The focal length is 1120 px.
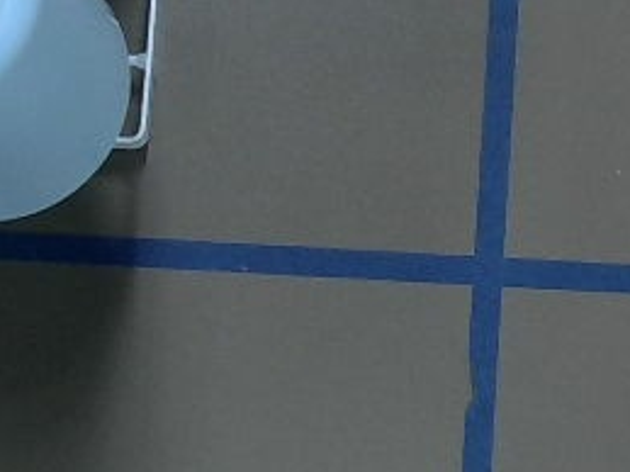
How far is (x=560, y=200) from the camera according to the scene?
0.383 metres

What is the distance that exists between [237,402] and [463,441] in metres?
0.076

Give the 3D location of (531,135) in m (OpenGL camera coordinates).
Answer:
(0.072, 0.034, -0.383)

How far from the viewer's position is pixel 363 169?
1.244ft

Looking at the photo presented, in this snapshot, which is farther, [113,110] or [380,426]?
[380,426]

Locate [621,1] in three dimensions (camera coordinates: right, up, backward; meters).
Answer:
(0.102, 0.078, -0.387)

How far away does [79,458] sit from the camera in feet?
1.210

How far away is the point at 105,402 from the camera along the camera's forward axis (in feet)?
1.214

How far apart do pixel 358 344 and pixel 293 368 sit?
0.077 feet

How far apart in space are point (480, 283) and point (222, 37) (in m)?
0.119

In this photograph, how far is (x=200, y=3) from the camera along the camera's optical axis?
37.8 cm

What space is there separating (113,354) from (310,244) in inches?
2.97

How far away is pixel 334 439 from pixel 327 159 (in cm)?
9.3

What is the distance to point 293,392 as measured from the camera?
1.228 feet

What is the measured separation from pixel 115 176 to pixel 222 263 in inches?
1.83

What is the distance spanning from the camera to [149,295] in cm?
37.3

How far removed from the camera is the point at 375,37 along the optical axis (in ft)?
1.252

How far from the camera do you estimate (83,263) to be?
37.2 cm

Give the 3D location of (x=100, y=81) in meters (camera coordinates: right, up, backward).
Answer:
(-0.051, 0.037, -0.266)
